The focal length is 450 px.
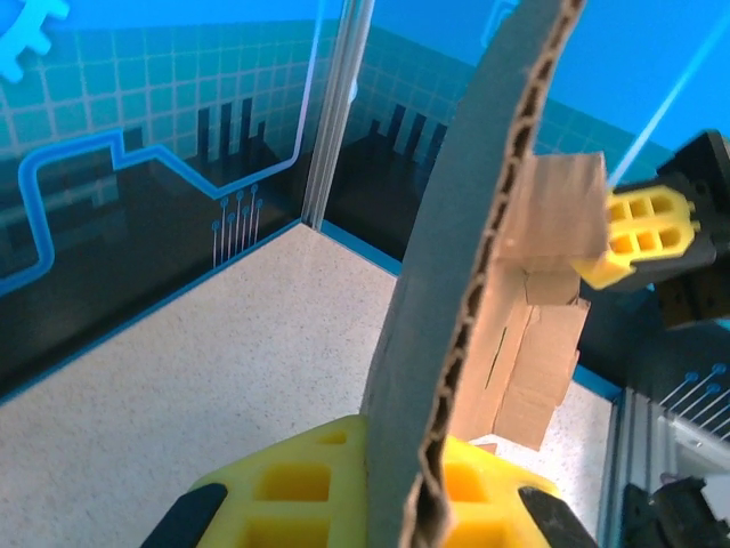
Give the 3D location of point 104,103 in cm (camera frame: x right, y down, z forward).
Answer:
(-28.3, -18.5, 47.8)

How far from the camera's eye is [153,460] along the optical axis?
1.725 feet

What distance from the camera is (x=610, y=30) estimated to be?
588mm

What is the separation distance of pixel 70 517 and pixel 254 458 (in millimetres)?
540

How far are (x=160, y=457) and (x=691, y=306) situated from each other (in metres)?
0.555

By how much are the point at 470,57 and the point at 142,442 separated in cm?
73.3

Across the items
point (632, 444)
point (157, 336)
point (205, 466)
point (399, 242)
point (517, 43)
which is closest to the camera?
point (517, 43)

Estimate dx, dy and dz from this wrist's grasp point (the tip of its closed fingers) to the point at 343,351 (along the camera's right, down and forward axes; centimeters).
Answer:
(-3.6, 9.3, 63.8)

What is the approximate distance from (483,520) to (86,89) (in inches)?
21.51

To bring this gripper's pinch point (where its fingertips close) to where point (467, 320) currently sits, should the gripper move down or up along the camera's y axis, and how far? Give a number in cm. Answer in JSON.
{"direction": "up", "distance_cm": 2.8}

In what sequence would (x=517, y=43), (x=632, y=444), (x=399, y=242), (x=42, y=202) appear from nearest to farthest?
(x=517, y=43) → (x=42, y=202) → (x=632, y=444) → (x=399, y=242)

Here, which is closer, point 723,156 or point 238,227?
point 723,156

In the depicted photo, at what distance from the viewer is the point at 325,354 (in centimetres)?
71.5

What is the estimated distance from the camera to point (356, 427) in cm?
8.1

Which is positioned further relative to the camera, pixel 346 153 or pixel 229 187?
pixel 346 153

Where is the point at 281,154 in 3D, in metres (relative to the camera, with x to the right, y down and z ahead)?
(-0.154, -0.217, 0.814)

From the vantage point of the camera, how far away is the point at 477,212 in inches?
2.42

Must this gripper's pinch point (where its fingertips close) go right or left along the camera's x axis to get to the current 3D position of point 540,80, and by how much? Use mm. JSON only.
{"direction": "right", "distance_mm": 22}

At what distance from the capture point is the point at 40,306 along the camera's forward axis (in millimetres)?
532

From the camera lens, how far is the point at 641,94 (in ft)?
1.983

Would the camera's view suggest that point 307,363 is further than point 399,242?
No

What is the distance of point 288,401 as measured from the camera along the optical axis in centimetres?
63.3

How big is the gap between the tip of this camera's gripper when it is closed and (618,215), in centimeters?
21.7

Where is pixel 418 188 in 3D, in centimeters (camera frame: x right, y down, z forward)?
(10.4, -16.5, 86.9)

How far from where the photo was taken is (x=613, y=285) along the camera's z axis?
0.254 m

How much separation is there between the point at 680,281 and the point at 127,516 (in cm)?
55.9

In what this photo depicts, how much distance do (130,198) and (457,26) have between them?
0.556 metres
